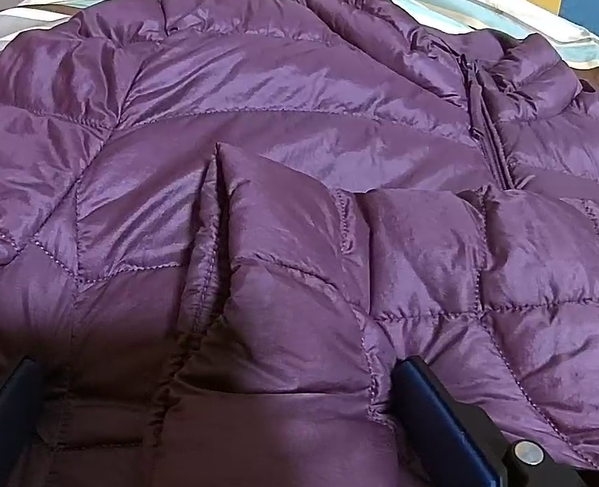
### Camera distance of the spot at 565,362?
Somewhere near 11.3 cm.

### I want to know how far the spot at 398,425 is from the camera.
Estimated at 10.0 cm.

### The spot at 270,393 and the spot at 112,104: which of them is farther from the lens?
The spot at 112,104 is more distant.

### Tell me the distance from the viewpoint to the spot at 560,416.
The spot at 560,416 sits about 10.4 cm away.

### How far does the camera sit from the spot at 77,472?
Looks like 7.8 cm.

